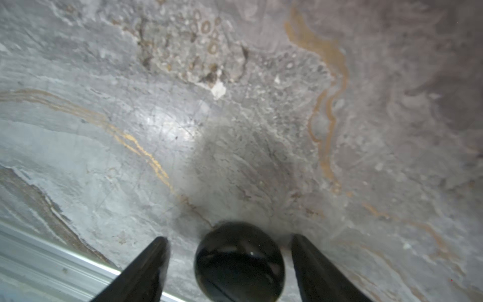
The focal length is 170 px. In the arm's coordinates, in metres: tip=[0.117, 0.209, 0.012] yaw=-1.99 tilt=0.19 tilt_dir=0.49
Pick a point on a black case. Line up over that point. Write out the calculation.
Black case: at (239, 262)
Spot straight below the gripper: (232, 245)
Offset right in the image ≈ 0.004 m
Offset up in the image ≈ 0.000 m
Image right, in the arm's axes = (cos(yaw), sin(yaw)) = (cos(-1.99), sin(-1.99)) = (-0.407, -0.913)
Image up, in the arm's axes = (-sin(yaw), cos(yaw)) = (0.913, -0.407)
Move = offset right × image right + offset up × image up = 0.004 × (-0.407, -0.913) + 0.000 × (0.913, -0.407) = (-0.002, -0.004) m
New position = tip + move = (0.117, 0.209) + (-0.002, -0.004) = (0.115, 0.205) m
Distance to move = √((-0.002)² + (-0.004)²) = 0.004 m
Lined up before moving (within 0.02 m)? 0.004 < 0.02, so yes
